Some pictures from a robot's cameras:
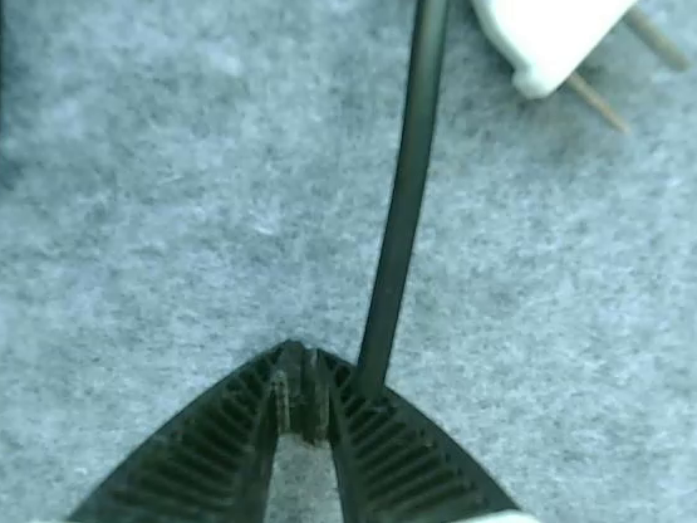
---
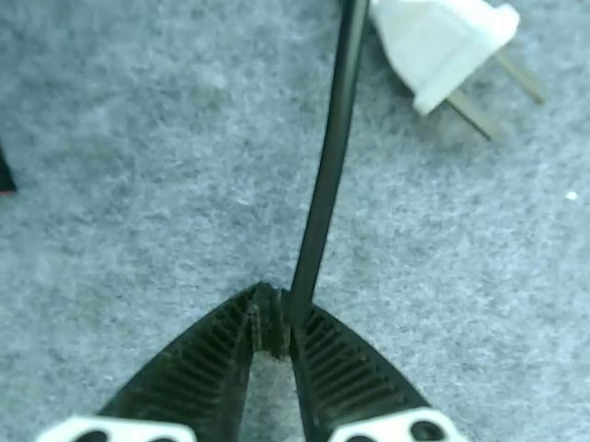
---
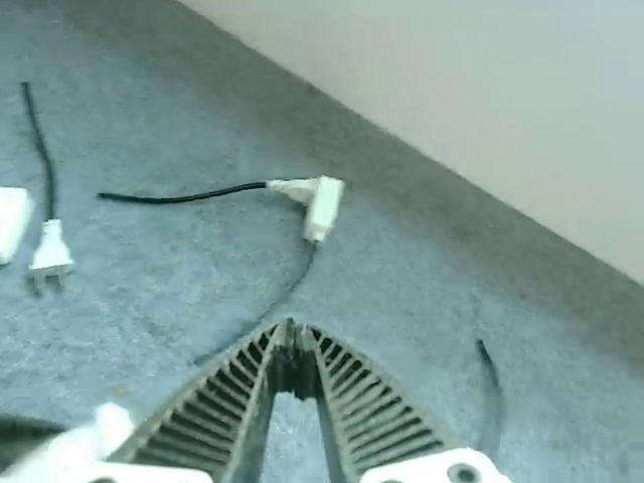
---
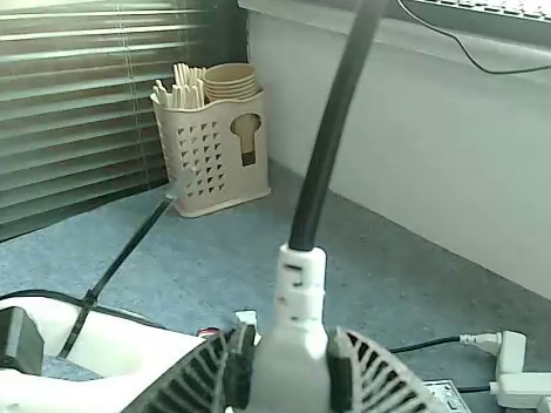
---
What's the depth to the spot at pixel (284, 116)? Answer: 79.9 cm
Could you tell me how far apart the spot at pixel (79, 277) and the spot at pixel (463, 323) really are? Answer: 43.9 cm
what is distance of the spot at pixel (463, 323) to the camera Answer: 53.0 cm
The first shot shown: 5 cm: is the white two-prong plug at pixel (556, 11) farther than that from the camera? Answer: yes
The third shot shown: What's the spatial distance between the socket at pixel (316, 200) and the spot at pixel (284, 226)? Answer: 3.9 cm
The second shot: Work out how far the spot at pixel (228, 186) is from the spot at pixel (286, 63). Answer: 3.3 cm
